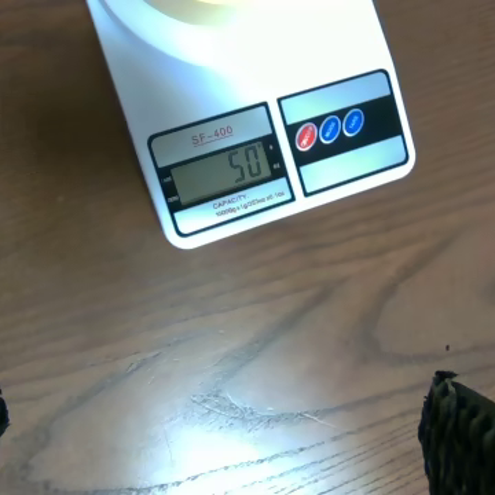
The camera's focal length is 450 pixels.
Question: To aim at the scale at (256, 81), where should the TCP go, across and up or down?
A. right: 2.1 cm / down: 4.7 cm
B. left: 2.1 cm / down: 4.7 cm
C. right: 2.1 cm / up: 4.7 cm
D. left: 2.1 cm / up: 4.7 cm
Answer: C. right: 2.1 cm / up: 4.7 cm

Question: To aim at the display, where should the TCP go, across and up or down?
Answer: Right: 0.9 cm / up: 0.5 cm.

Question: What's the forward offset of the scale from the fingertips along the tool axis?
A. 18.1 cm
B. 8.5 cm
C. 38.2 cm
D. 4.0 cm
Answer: A. 18.1 cm

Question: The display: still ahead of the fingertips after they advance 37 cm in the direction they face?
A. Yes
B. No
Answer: B. No

